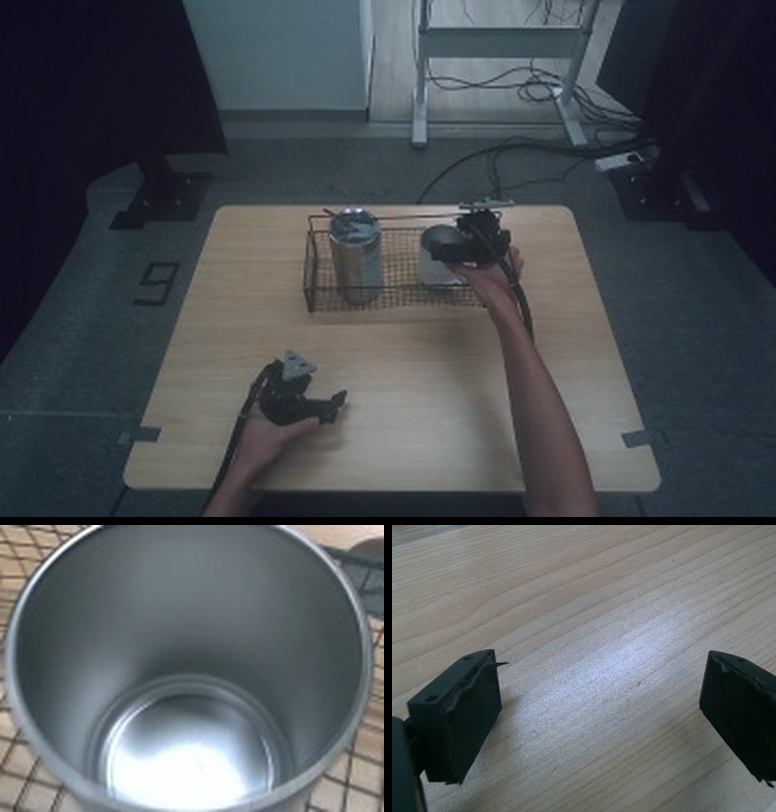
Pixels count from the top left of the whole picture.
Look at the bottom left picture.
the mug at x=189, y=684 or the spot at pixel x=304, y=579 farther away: the mug at x=189, y=684
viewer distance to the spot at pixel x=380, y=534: 28.4 centimetres
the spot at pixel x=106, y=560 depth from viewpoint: 16.3 centimetres
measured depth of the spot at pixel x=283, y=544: 15.6 centimetres
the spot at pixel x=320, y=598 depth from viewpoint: 15.5 centimetres
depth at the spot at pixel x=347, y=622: 14.7 centimetres
